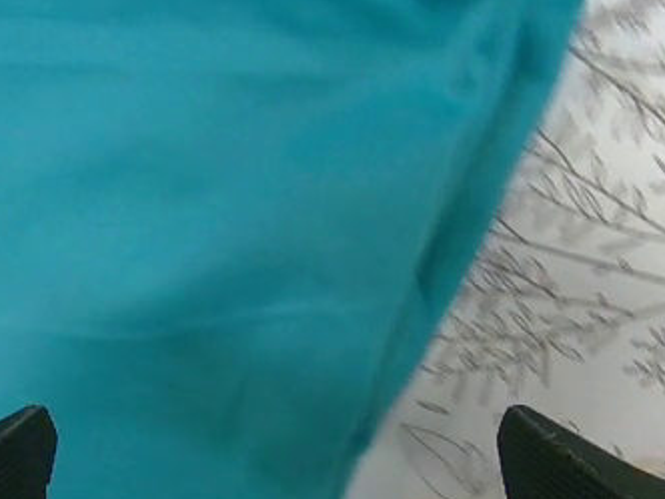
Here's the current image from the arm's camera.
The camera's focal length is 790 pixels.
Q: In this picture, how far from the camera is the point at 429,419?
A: Around 20.3 centimeters.
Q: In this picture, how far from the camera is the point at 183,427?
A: Around 21.9 centimeters.
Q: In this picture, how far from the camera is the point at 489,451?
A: Around 19.9 centimeters.
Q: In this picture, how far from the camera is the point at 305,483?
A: Around 21.1 centimeters.
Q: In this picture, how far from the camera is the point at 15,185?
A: Around 22.7 centimeters.
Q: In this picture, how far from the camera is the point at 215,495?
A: Around 21.8 centimeters.
